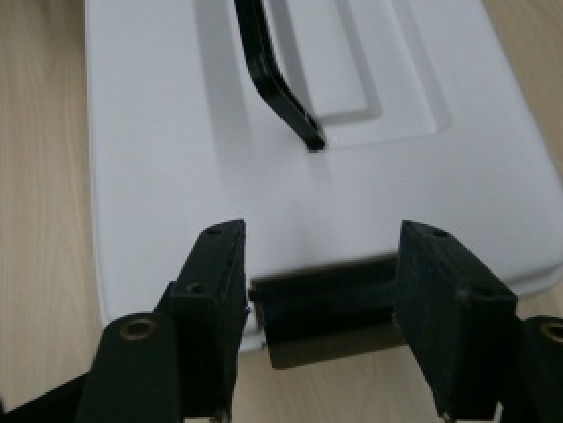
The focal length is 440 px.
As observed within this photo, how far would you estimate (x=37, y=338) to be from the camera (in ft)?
0.941

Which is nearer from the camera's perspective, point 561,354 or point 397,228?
point 561,354

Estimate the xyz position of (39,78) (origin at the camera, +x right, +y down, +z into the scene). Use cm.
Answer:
(-19.8, -10.9, 36.0)

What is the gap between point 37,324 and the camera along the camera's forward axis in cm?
29.0

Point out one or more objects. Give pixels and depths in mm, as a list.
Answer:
- lid [183,131]: 175 mm

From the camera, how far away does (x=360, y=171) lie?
166mm

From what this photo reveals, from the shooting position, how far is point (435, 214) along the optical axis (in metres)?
0.160

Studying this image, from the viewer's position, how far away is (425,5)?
201 mm

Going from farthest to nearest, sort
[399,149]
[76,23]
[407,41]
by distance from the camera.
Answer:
[76,23], [407,41], [399,149]

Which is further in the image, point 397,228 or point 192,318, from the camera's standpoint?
point 397,228

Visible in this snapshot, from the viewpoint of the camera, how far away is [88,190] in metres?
0.324

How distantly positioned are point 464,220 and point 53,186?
288 millimetres

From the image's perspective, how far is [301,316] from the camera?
148 millimetres

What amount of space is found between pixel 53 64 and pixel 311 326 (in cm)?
33.4

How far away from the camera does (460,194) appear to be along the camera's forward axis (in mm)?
163

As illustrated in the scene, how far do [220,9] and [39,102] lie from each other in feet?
0.726

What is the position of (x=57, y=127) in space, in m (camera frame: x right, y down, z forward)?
(-0.174, -0.066, 0.343)

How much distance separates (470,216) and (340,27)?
0.104 m
